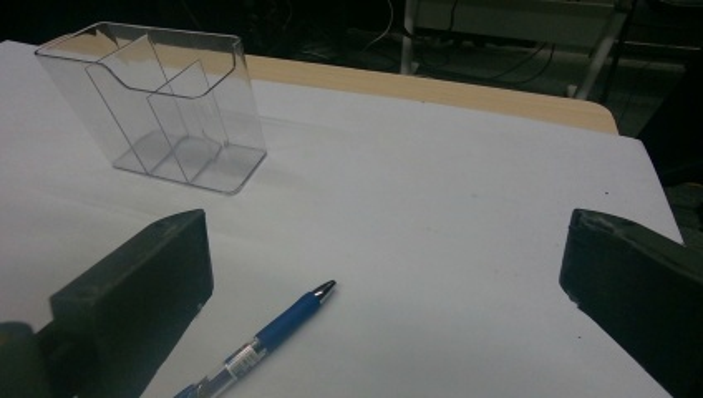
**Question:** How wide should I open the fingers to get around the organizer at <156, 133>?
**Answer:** I'd say 0.134 m.

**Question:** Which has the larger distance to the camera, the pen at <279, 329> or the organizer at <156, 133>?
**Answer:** The organizer.

